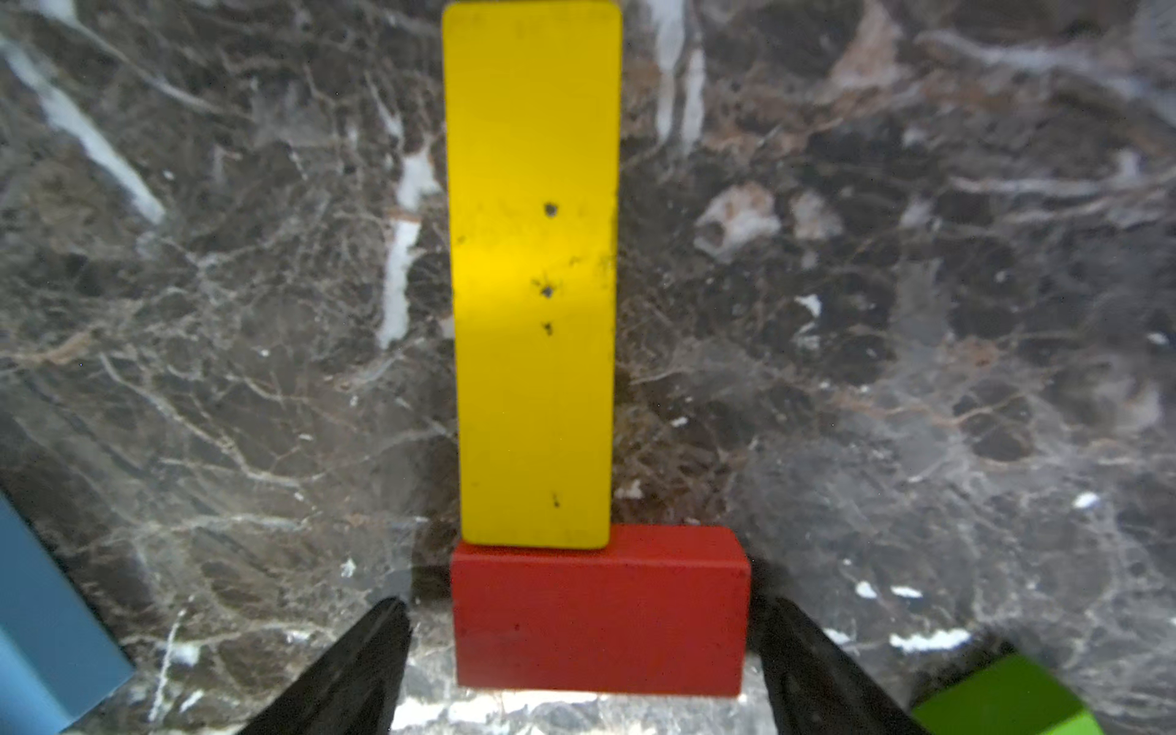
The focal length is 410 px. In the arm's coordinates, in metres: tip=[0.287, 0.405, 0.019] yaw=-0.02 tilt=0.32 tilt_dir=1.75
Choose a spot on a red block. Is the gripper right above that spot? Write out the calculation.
Red block: pixel (626, 618)
Spot straight below the gripper: (584, 608)
Offset right in the picture ~ 0.010 m
Offset up in the picture ~ 0.006 m, ignoring height (the point only appears below the landing spot because of the viewpoint)
Picture right, in the arm's axes = (cos(yaw), sin(yaw)) = (cos(-0.02), sin(-0.02)) = (1.000, -0.020)
Picture up, in the arm's axes = (-sin(yaw), cos(yaw)) = (0.020, 1.000)
Move = offset right * picture right + offset up * picture up = 0.010 * (1.000, -0.020) + 0.006 * (0.020, 1.000) = (0.010, 0.006) m
Target = tip + move = (0.287, 0.405) + (0.010, 0.006) = (0.297, 0.411) m
Distance to move = sqrt(0.010**2 + 0.006**2) = 0.012 m
Lined up (within 0.02 m)? 0.012 < 0.02, so yes
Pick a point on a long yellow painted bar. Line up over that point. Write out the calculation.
Long yellow painted bar: pixel (533, 57)
Spot straight below the gripper: (584, 608)
Offset right in the picture ~ -0.008 m
Offset up in the picture ~ 0.102 m
Picture right, in the arm's axes = (cos(yaw), sin(yaw)) = (cos(-0.02), sin(-0.02)) = (1.000, -0.020)
Picture up, in the arm's axes = (-sin(yaw), cos(yaw)) = (0.020, 1.000)
Move = offset right * picture right + offset up * picture up = -0.008 * (1.000, -0.020) + 0.102 * (0.020, 1.000) = (-0.006, 0.102) m
Target = tip + move = (0.287, 0.405) + (-0.006, 0.102) = (0.281, 0.507) m
Distance to move = sqrt((-0.006)**2 + 0.102**2) = 0.102 m
Lined up before moving (within 0.02 m)? 0.102 >= 0.02, so no
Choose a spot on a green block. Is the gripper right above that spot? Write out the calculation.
Green block: pixel (1010, 700)
Spot straight below the gripper: (584, 608)
Offset right in the picture ~ 0.093 m
Offset up in the picture ~ -0.015 m
Picture right, in the arm's axes = (cos(yaw), sin(yaw)) = (cos(-0.02), sin(-0.02)) = (1.000, -0.020)
Picture up, in the arm's axes = (-sin(yaw), cos(yaw)) = (0.020, 1.000)
Move = offset right * picture right + offset up * picture up = 0.093 * (1.000, -0.020) + (-0.015) * (0.020, 1.000) = (0.093, -0.017) m
Target = tip + move = (0.287, 0.405) + (0.093, -0.017) = (0.380, 0.388) m
Distance to move = sqrt(0.093**2 + (-0.017)**2) = 0.095 m
Lined up (within 0.02 m)? 0.095 >= 0.02, so no
